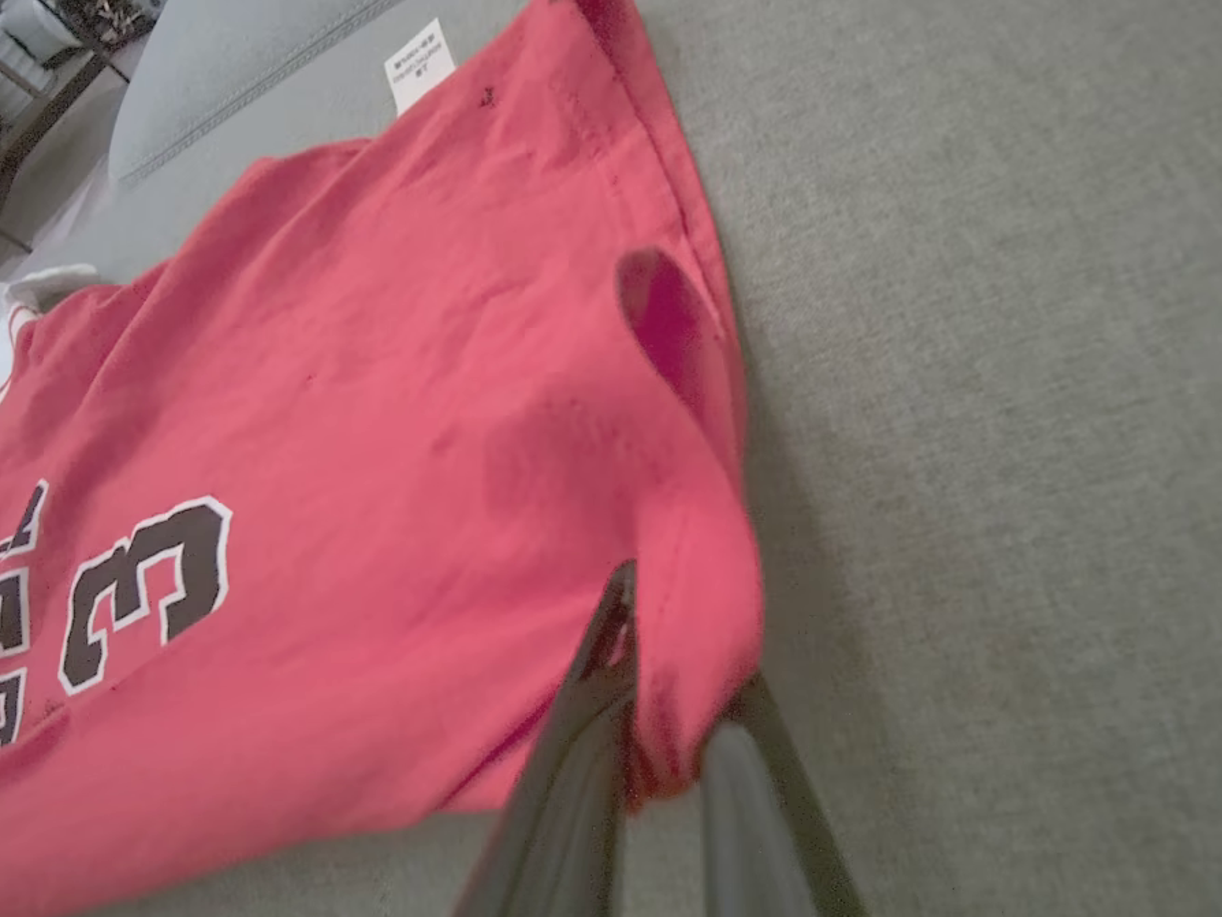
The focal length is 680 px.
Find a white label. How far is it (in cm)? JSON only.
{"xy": [421, 62], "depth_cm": 26.9}
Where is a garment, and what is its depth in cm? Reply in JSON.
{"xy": [202, 615], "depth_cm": 17.8}
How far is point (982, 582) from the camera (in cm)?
12.1
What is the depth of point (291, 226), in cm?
21.4
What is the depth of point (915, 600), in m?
0.124
